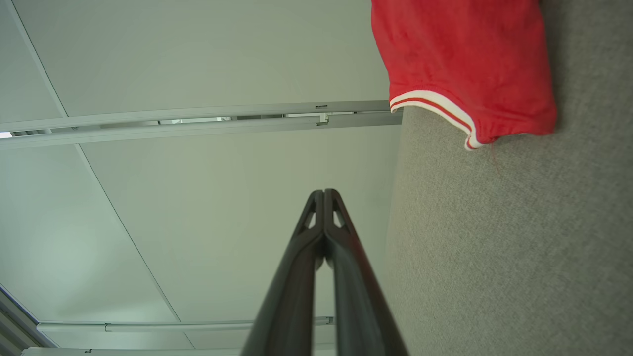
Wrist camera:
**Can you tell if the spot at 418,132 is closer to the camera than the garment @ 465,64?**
No

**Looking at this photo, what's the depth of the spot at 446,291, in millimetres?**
226 millimetres

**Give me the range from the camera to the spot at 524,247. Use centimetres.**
13.9 centimetres

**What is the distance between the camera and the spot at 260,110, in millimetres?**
568 millimetres

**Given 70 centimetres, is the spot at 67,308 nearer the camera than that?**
No

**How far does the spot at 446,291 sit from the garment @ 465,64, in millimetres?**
198 millimetres

